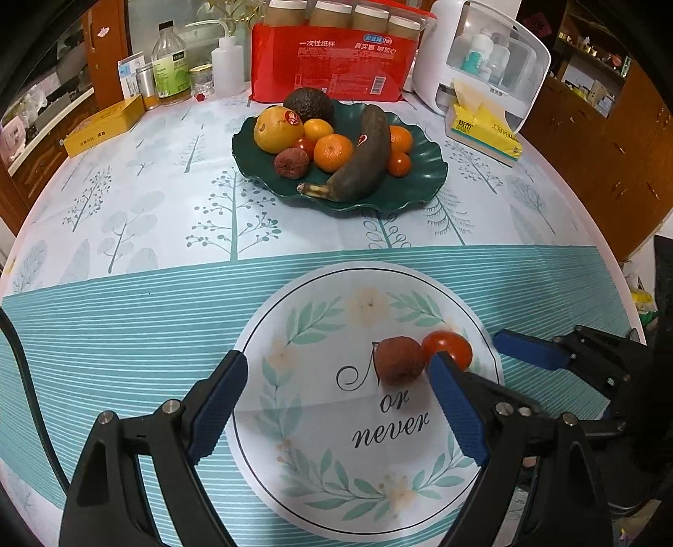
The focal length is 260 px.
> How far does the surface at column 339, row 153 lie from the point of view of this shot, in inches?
8.6 in.
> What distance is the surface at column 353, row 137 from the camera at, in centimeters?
29.0 cm.
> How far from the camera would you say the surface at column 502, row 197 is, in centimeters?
28.9 cm.
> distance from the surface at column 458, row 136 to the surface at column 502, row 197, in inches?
5.5 in.
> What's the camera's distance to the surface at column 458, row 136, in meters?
0.345 m.
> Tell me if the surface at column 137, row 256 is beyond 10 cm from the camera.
Yes.
